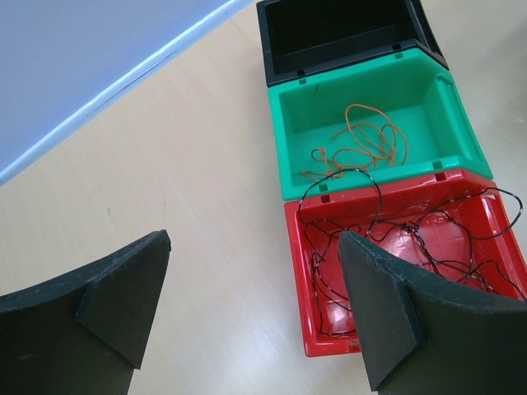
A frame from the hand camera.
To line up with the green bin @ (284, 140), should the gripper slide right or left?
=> right
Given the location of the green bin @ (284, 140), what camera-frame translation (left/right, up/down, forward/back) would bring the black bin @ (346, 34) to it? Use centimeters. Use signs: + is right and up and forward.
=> [-8.2, -15.1, -10.6]
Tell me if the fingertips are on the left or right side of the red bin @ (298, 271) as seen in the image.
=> left
